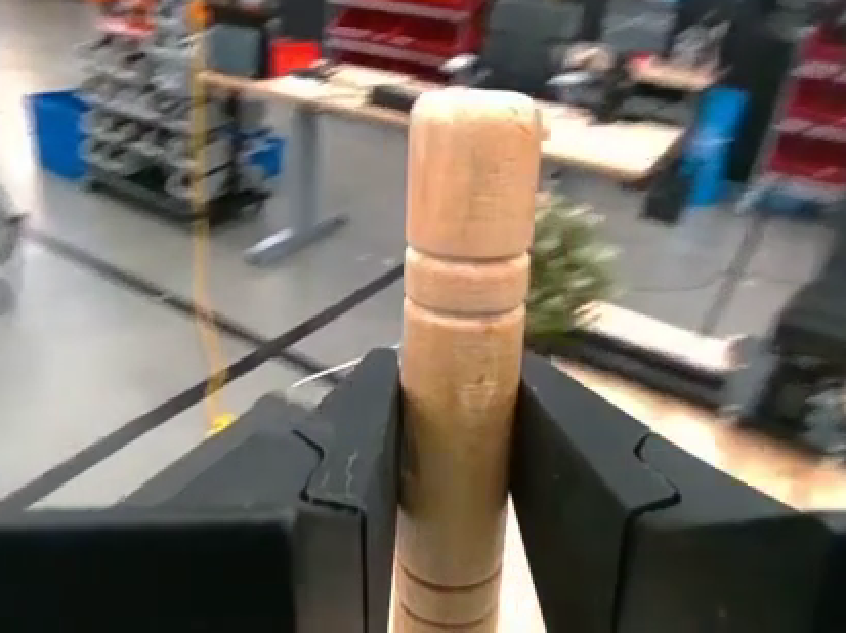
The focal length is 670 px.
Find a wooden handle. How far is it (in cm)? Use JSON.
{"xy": [476, 128], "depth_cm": 7.8}
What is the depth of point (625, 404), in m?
0.771
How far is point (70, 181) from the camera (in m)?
3.597
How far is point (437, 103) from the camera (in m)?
0.080
